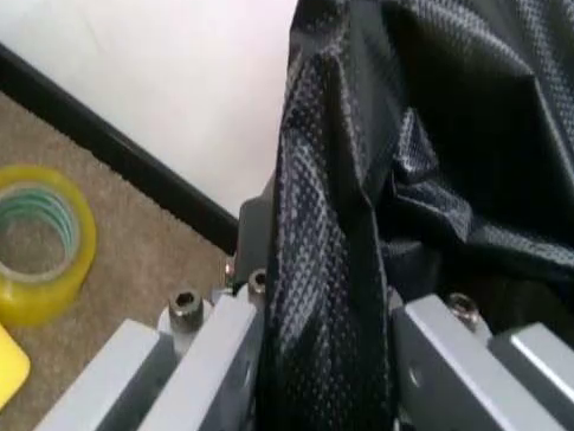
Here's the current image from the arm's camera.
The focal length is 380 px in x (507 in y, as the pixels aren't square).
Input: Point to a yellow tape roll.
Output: (x=26, y=240)
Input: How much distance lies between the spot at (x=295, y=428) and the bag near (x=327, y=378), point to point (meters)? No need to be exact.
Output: Estimated: 0.01 m.
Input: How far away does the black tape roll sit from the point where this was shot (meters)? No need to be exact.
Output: I can't spot any black tape roll.
